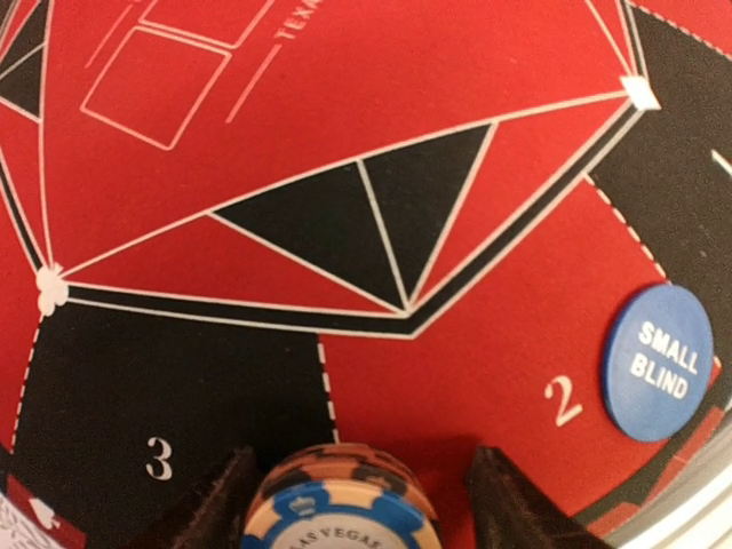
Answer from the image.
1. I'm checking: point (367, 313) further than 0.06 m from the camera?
yes
